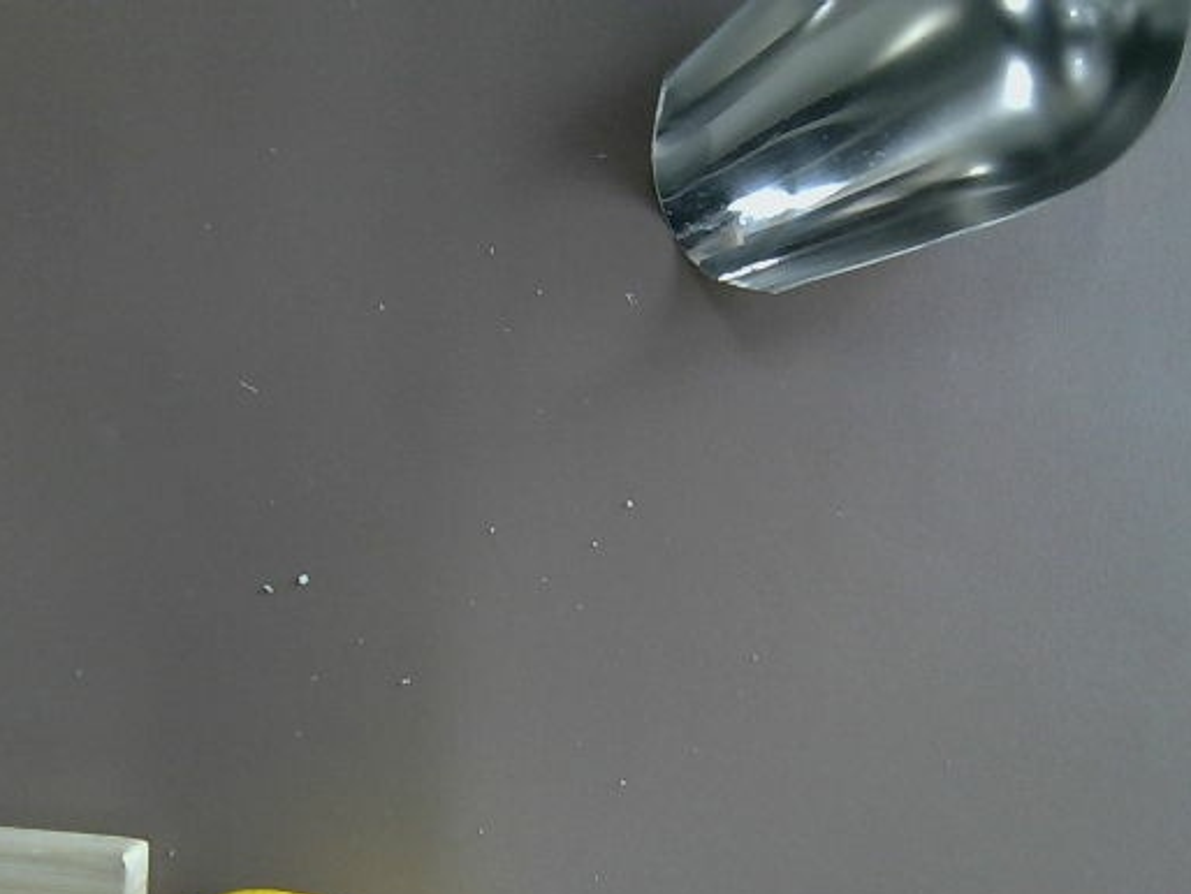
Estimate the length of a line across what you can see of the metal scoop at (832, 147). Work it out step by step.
Physical size ~ 13.2 cm
Endpoints: (652, 147), (1129, 147)
Size in pixels = 1129 - 652 = 477 px
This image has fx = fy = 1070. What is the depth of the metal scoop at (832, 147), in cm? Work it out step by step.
Distance from the camera = focal length * physical size / size in pixels = 1070 * 13.2 / 477 = 29.6 cm
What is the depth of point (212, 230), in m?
0.327
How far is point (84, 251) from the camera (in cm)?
32.6
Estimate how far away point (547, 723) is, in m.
0.337
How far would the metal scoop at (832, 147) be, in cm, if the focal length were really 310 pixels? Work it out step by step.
Distance from the camera = focal length * physical size / size in pixels = 310 * 13.2 / 477 = 8.6 cm
